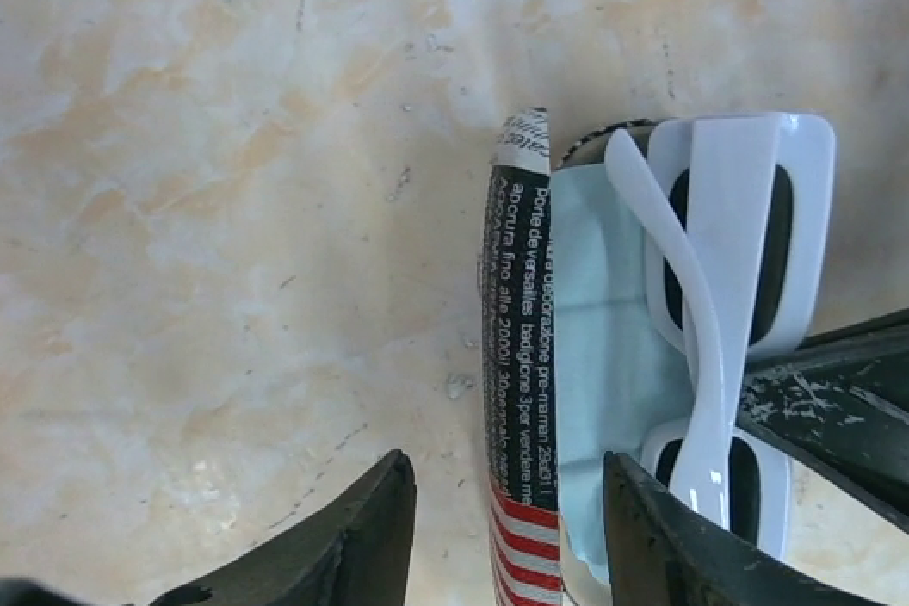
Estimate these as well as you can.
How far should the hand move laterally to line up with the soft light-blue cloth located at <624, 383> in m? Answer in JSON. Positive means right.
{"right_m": 0.034}

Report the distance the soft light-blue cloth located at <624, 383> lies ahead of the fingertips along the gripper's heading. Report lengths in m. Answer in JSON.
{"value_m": 0.048}

